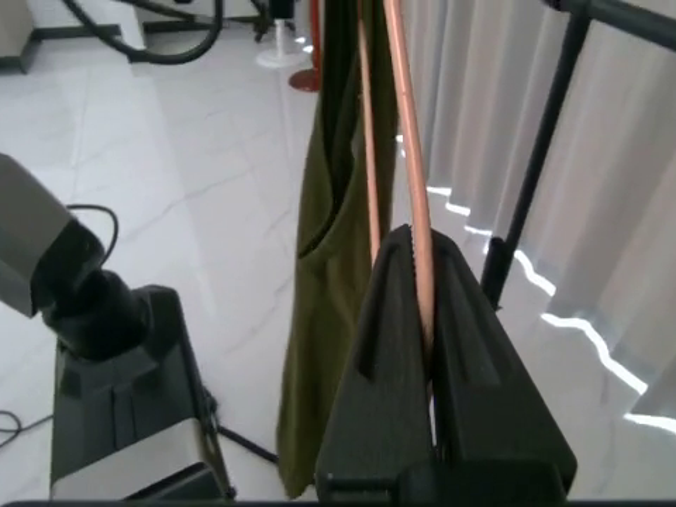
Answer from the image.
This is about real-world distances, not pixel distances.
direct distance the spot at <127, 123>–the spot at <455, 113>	1.8m
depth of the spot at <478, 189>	1.8m
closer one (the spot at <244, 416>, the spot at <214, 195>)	The spot at <244, 416>
